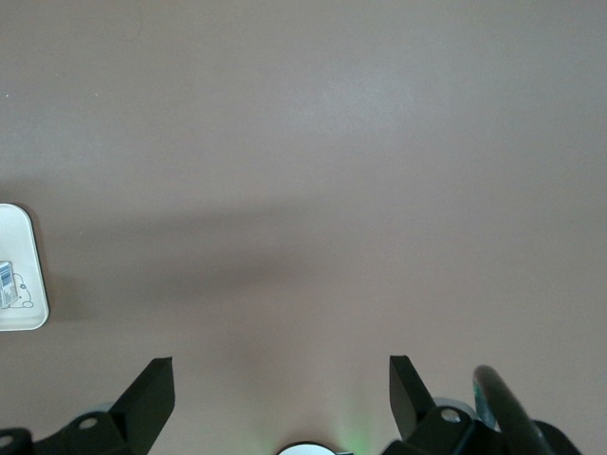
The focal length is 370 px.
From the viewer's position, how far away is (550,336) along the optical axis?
64.5 cm

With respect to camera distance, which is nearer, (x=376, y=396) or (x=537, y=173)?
(x=537, y=173)

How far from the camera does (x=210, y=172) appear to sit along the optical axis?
580 mm

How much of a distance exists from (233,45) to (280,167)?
0.622 ft

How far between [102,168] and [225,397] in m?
0.45

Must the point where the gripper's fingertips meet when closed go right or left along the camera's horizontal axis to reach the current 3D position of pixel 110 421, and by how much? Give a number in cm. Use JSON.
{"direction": "left", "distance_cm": 4.6}

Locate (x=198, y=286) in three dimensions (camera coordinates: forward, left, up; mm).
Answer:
(622, 182, -98)

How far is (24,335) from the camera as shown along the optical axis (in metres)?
0.64

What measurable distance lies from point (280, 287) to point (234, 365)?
171 mm

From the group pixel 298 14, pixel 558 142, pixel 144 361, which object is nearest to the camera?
pixel 298 14

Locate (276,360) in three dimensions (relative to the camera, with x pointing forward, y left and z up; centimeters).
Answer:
(65.4, 5.2, -23.5)

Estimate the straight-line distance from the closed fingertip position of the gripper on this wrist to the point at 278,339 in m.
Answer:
0.50

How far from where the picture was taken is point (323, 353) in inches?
25.62

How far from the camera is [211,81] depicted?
0.55 metres

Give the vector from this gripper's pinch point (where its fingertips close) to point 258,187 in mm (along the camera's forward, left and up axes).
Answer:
(421, 65, 126)

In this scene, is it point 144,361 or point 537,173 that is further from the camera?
point 144,361

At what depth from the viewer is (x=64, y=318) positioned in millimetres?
634

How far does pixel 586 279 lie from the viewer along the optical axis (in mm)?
621

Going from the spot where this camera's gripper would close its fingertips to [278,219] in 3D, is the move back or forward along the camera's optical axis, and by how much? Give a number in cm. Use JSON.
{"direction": "forward", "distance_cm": 43.3}

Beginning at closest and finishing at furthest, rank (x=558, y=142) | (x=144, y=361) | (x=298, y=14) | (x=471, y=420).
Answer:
(x=471, y=420), (x=298, y=14), (x=558, y=142), (x=144, y=361)

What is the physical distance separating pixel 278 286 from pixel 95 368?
36.9 cm

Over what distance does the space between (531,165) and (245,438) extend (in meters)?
0.70

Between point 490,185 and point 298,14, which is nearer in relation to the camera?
point 298,14

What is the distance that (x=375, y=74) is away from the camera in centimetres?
54.7

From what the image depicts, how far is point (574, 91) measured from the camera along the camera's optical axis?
1.812ft

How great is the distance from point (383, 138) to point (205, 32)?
0.31m

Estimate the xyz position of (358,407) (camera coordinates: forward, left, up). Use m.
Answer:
(0.676, -0.097, -0.330)
